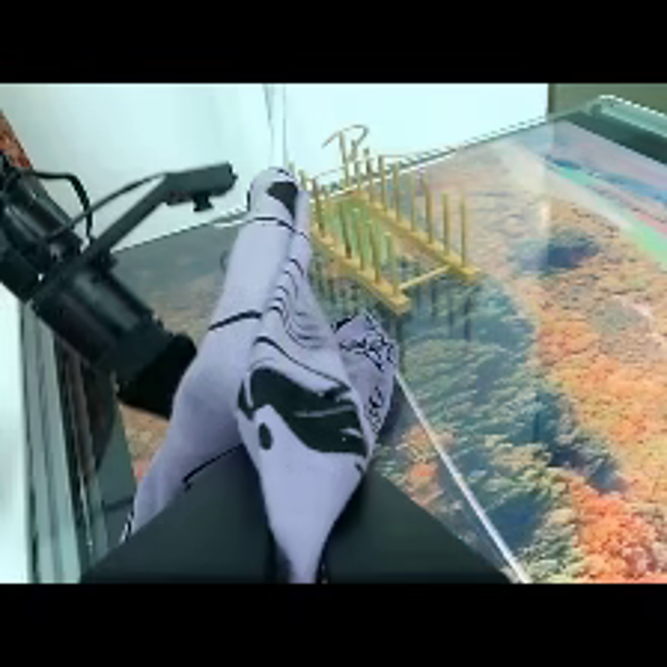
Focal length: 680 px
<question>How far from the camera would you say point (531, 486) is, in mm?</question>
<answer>609</answer>
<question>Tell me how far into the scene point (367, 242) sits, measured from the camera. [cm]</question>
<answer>102.0</answer>
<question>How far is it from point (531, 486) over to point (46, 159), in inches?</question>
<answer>49.8</answer>
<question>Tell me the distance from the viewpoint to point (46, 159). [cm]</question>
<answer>147.1</answer>
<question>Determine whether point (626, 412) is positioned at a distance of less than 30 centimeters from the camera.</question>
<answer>no</answer>
